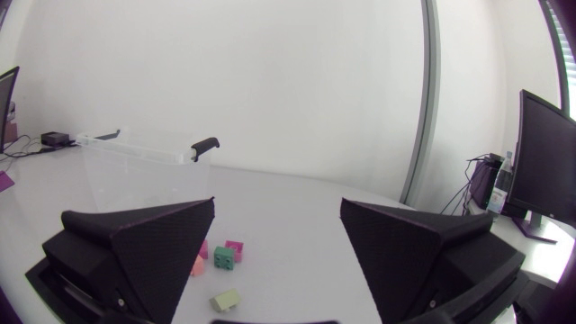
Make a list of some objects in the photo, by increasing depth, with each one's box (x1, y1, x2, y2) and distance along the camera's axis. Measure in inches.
light green toy block: [210, 289, 240, 312], 7.4 in
pink toy block: [191, 256, 204, 276], 9.9 in
clear plastic box: [76, 127, 220, 212], 10.7 in
teal toy block: [214, 247, 235, 270], 10.8 in
pink toy block: [225, 240, 243, 263], 12.5 in

